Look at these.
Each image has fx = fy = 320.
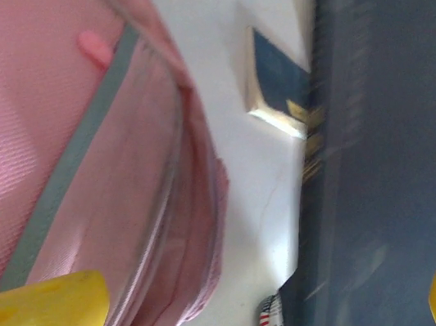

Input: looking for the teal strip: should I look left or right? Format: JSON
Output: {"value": "left"}
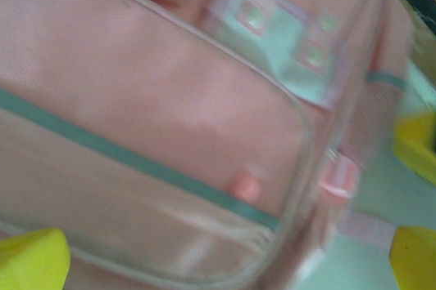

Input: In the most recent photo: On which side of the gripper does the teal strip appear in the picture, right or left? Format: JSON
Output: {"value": "right"}
